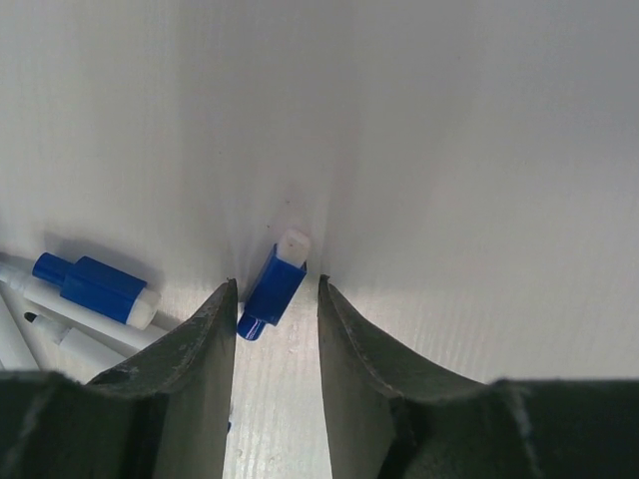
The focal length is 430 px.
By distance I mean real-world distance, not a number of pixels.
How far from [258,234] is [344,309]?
4.5cm

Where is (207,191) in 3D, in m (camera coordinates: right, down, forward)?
(-0.037, -0.016, 0.137)

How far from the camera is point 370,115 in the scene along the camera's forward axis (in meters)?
0.132

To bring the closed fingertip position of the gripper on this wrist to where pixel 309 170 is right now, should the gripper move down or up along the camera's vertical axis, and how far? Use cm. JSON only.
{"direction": "up", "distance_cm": 3.9}

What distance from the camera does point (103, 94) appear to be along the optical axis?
124 mm

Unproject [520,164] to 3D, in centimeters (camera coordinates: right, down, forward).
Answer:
(6.3, -2.4, 14.0)

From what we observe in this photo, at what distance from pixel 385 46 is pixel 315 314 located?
0.296 ft

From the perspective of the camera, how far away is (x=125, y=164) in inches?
5.20

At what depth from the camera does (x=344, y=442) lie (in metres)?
0.087

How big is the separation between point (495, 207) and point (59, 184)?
0.467 ft

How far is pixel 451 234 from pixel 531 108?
0.044 m

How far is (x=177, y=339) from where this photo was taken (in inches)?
3.55

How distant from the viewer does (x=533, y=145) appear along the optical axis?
0.138 metres

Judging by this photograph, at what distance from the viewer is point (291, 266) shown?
13.9cm

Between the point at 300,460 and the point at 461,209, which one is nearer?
the point at 461,209

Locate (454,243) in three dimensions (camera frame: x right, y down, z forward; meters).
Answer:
(0.045, 0.002, 0.149)

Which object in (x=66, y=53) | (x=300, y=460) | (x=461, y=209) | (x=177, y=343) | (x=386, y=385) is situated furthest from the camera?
(x=300, y=460)

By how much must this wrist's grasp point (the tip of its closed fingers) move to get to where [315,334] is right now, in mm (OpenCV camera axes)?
(13, 18, 9)

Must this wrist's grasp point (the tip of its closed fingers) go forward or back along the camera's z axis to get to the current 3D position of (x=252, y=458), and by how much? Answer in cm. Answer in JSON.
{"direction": "forward", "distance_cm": 3.1}

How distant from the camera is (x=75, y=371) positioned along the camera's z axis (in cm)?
15.9

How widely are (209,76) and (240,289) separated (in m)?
0.071

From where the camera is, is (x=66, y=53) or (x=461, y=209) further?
(x=461, y=209)

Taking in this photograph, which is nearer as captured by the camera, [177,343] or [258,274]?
[177,343]

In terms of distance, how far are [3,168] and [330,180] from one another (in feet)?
0.348

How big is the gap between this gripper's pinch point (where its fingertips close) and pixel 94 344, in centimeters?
7.2

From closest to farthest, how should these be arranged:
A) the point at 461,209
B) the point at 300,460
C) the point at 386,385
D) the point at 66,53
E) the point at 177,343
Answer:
the point at 386,385, the point at 177,343, the point at 66,53, the point at 461,209, the point at 300,460

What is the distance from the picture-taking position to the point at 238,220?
141 millimetres
